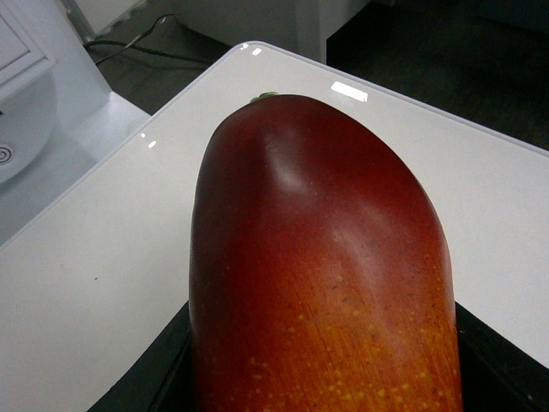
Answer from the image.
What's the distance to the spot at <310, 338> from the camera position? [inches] 2.3in.
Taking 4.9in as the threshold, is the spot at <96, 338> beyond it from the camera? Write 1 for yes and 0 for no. 1
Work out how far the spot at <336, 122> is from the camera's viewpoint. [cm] 8.0cm.
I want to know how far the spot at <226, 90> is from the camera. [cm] 26.4cm.
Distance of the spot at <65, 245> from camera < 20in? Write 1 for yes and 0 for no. 1
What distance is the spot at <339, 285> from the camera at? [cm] 6.1cm.
